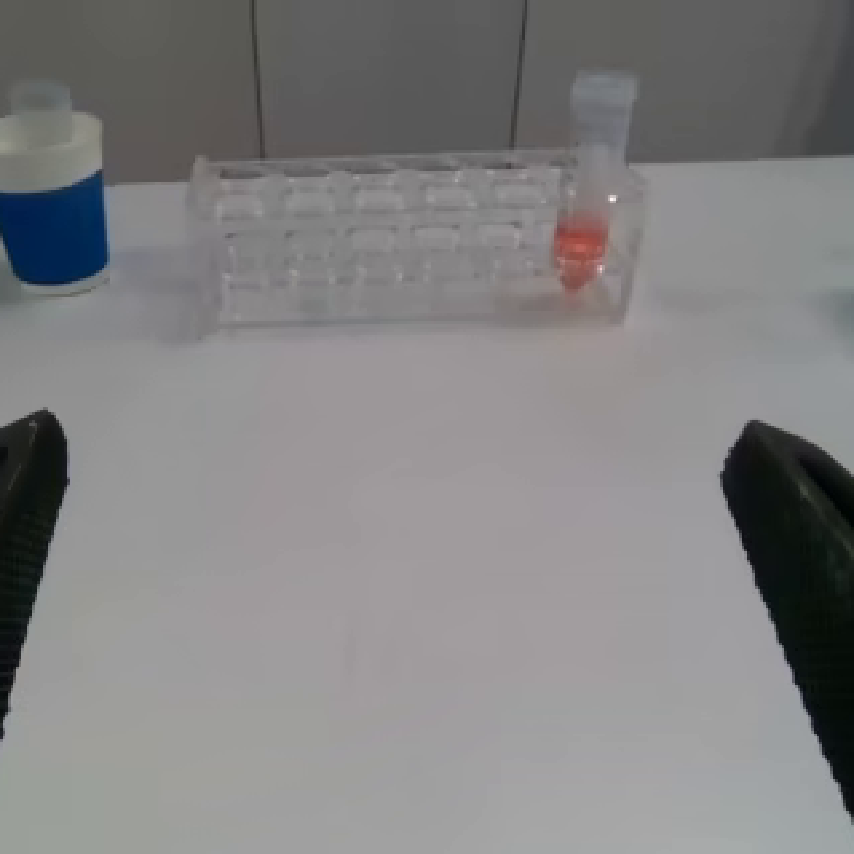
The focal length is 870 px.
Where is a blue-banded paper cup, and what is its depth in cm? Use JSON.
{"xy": [46, 167], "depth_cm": 47.0}
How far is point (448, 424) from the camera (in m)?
0.406
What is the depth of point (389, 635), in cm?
30.7
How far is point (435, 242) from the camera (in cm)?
45.7
